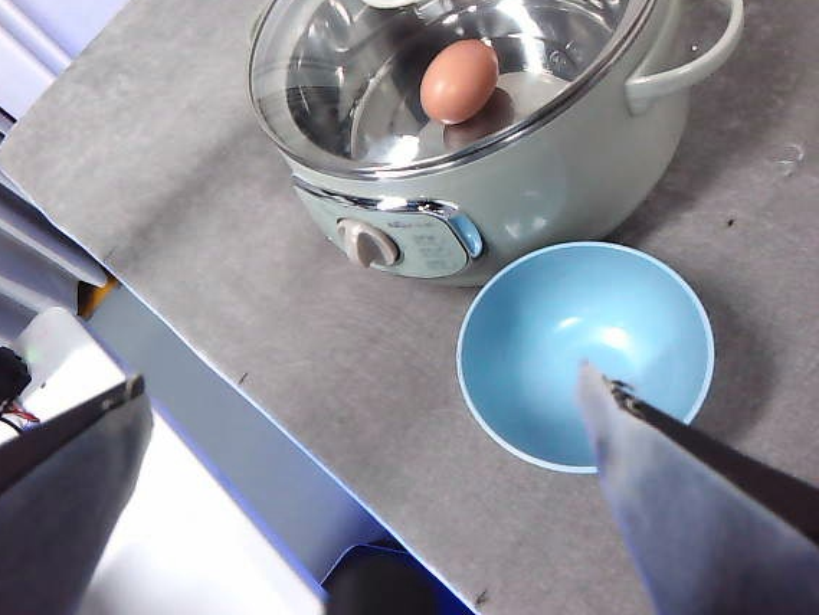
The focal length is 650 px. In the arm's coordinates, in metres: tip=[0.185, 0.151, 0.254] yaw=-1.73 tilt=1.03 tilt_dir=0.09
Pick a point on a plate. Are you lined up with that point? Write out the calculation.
Plate: pixel (531, 342)
Going straight down, the gripper lands at: (551, 589)
Error right in the image ~ 0.011 m, after correcting for the viewing angle (in raw pixels, the point is left of the landing spot)
Error up in the image ~ 0.124 m
Image right, in the arm's axes = (cos(yaw), sin(yaw)) = (cos(-1.73), sin(-1.73)) = (-0.159, -0.987)
Image up, in the arm's axes = (-sin(yaw), cos(yaw)) = (0.987, -0.159)
Move = error right * image right + error up * image up = 0.011 * (-0.159, -0.987) + 0.124 * (0.987, -0.159) = (0.121, -0.031) m
New position = tip + move = (0.185, 0.151) + (0.121, -0.031) = (0.306, 0.120) m
Distance to move = sqrt(0.121**2 + (-0.031)**2) = 0.125 m
Lined up (within 0.02 m)? 0.125 >= 0.02, so no
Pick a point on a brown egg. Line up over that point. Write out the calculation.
Brown egg: pixel (459, 81)
Going straight down, the gripper lands at: (551, 589)
Error right in the image ~ 0.001 m
Error up in the image ~ 0.263 m
Image right, in the arm's axes = (cos(yaw), sin(yaw)) = (cos(-1.73), sin(-1.73)) = (-0.159, -0.987)
Image up, in the arm's axes = (-sin(yaw), cos(yaw)) = (0.987, -0.159)
Move = error right * image right + error up * image up = 0.001 * (-0.159, -0.987) + 0.263 * (0.987, -0.159) = (0.259, -0.043) m
New position = tip + move = (0.185, 0.151) + (0.259, -0.043) = (0.444, 0.108) m
Distance to move = sqrt(0.259**2 + (-0.043)**2) = 0.263 m
Lined up before moving (within 0.02 m)? 0.263 >= 0.02, so no
